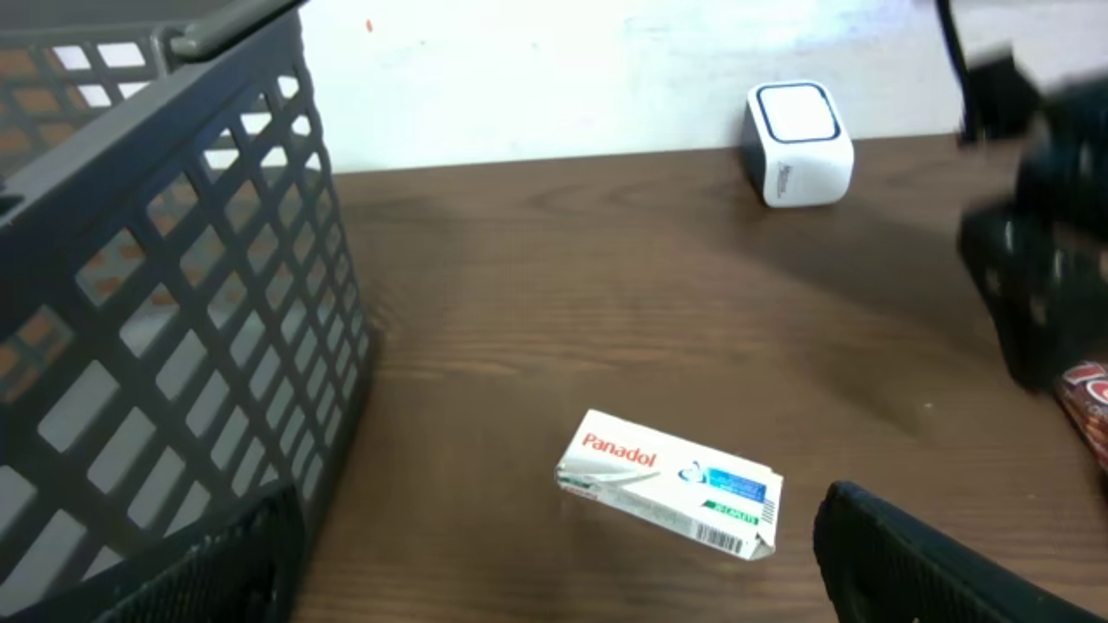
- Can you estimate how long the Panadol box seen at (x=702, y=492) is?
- 12.7 cm
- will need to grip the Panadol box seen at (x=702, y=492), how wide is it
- 5.4 cm
